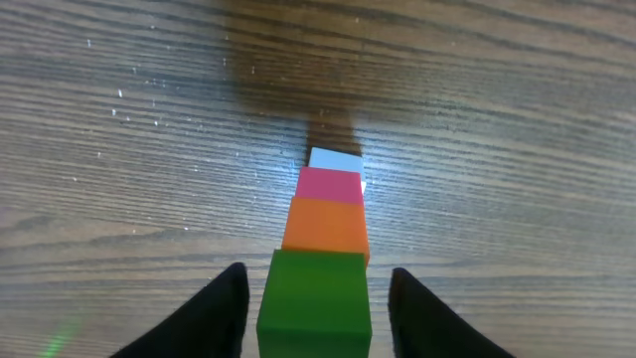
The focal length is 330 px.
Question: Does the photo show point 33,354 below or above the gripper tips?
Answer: below

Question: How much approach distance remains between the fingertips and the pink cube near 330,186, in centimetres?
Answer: 3.4 centimetres

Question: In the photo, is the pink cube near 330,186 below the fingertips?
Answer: no

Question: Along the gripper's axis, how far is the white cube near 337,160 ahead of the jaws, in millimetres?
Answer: 74 millimetres

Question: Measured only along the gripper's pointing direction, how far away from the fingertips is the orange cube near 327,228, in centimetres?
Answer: 1.0 centimetres

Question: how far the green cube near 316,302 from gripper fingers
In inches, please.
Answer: 0.9 inches

